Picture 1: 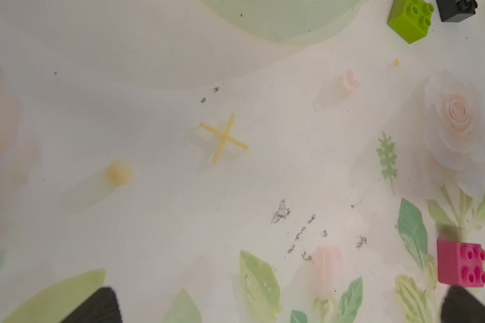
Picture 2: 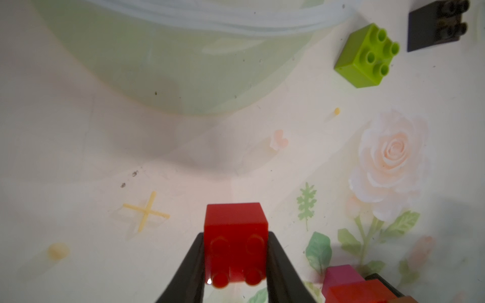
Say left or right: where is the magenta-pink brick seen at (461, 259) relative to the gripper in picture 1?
right
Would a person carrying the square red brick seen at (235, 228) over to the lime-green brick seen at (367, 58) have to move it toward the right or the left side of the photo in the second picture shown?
right
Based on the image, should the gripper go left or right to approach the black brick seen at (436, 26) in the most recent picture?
right
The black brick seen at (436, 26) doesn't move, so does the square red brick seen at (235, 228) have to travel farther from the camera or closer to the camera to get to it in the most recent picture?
farther
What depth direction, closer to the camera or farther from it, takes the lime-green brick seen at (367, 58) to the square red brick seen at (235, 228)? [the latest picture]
closer
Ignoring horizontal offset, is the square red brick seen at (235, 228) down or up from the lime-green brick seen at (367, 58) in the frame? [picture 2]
down
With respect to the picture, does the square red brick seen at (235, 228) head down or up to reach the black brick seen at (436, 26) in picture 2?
up
